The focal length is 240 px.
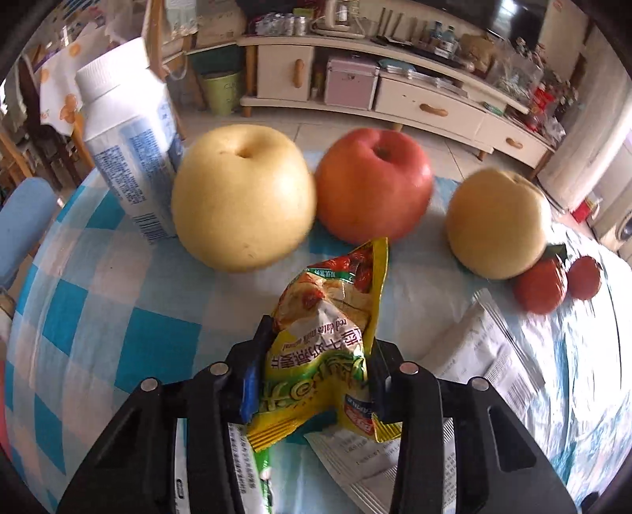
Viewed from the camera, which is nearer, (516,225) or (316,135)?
(516,225)

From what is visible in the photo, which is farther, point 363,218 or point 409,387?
point 363,218

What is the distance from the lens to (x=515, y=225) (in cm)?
10.8

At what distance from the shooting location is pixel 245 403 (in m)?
0.065

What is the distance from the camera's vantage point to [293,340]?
0.283 ft

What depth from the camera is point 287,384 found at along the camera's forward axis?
3.10 inches

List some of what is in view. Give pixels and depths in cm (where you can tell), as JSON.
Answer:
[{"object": "silver-white packet", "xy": [474, 356], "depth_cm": 10.4}, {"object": "white bottle", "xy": [126, 150], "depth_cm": 8.3}, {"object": "large yellow pear", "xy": [241, 197], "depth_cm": 9.4}, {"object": "green-and-white wrapper", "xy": [252, 482]}, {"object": "red apple", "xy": [371, 182], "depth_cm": 11.4}, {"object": "flat white packet", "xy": [355, 454], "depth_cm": 8.5}]

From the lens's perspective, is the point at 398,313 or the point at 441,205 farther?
the point at 441,205

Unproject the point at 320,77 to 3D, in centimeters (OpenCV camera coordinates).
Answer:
(1.4, -83.4, 87.1)

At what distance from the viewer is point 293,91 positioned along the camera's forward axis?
0.906 meters

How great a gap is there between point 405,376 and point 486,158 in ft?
4.861

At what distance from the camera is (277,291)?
0.455 ft

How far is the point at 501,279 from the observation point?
0.140 meters

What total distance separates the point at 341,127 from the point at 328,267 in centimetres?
109.5

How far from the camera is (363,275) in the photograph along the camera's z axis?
107 millimetres

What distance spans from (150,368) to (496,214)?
22.2 cm

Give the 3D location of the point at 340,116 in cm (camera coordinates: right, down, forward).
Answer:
(11.4, -72.2, 105.8)

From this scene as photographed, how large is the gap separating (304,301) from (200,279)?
79mm
